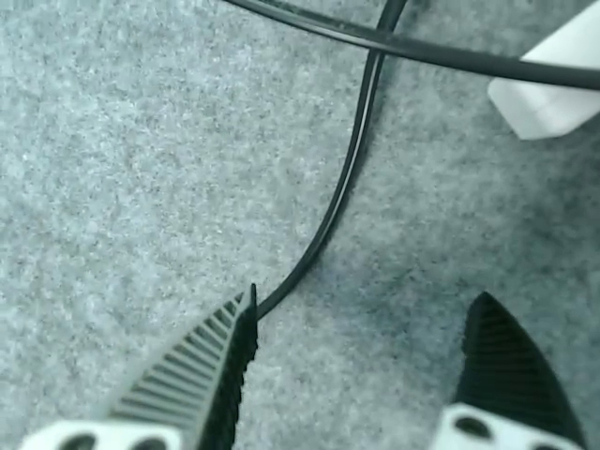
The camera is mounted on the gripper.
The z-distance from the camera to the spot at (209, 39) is 6.3 inches.
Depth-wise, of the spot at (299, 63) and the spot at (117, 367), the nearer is the spot at (299, 63).
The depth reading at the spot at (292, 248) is 6.7 inches.
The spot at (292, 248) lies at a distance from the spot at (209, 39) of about 3.4 inches.
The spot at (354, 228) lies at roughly 6.2 inches from the camera.
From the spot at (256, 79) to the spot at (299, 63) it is 0.7 inches.
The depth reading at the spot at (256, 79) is 6.3 inches.
